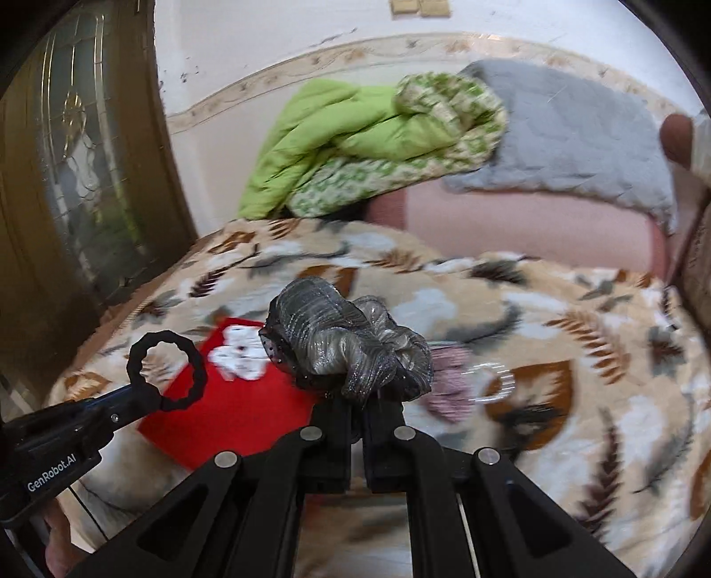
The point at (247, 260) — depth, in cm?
Roughly 59.8 cm.
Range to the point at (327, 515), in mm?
Roughly 201 mm.
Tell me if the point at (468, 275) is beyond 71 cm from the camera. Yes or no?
No.
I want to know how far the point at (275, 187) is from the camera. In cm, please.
Roughly 64.3 cm.
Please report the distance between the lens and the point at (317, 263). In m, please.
Roughly 0.493 m.
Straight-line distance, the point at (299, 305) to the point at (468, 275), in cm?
Roughly 43.4 cm.
